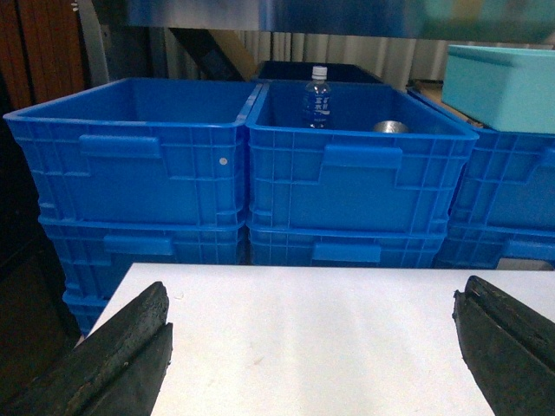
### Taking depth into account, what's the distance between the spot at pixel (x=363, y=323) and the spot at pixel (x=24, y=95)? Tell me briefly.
Just about 86.8 cm.

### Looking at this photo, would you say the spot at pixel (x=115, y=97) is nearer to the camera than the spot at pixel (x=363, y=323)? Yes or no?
no

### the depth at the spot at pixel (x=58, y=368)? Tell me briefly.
The depth is 7.2 cm.

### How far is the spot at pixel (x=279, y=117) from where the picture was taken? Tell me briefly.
85.2 cm or so.

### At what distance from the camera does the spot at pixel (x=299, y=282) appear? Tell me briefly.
Its depth is about 50.8 cm.

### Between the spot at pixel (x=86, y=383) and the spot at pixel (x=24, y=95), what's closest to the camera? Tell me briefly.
Closer: the spot at pixel (x=86, y=383)

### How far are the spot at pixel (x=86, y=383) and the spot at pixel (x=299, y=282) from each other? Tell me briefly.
approx 44.5 cm

